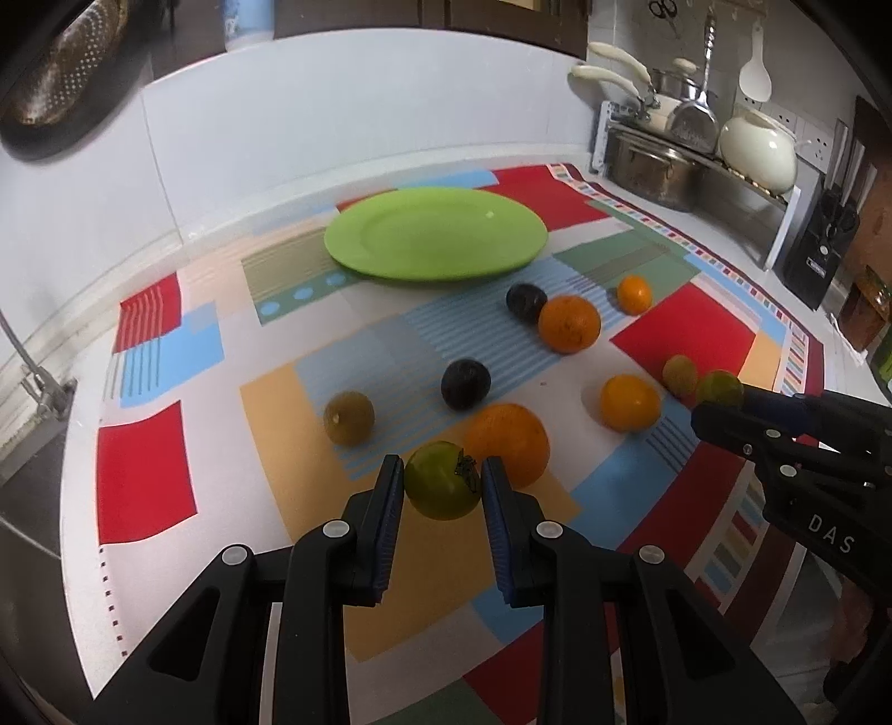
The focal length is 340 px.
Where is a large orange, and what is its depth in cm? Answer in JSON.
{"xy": [508, 444], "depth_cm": 13.8}
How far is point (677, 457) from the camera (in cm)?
16.4
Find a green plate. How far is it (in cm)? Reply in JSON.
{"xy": [435, 233], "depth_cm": 32.0}
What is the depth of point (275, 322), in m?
0.242
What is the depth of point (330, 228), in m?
0.304
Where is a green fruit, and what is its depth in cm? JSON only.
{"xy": [442, 480], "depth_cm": 10.9}
